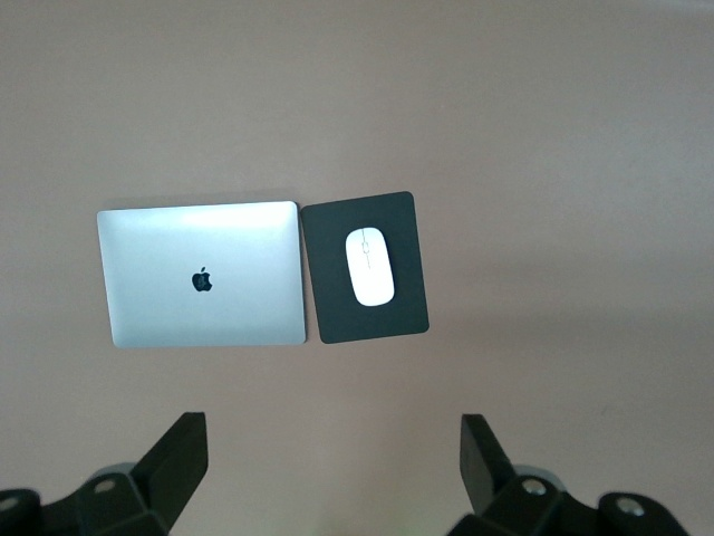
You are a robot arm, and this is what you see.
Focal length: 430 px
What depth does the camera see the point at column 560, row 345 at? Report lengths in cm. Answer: The camera is 63.6 centimeters from the point at column 560, row 345.
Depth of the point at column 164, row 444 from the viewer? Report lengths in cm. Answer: I'd estimate 12.6 centimeters.
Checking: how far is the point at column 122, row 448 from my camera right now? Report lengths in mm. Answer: Roughly 699 millimeters from the viewpoint.
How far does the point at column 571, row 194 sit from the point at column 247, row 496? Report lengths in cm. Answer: Close to 68.2 centimeters.
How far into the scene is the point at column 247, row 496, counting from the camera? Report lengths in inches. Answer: Maybe 27.5 inches.
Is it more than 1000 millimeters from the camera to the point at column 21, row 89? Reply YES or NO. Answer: NO.
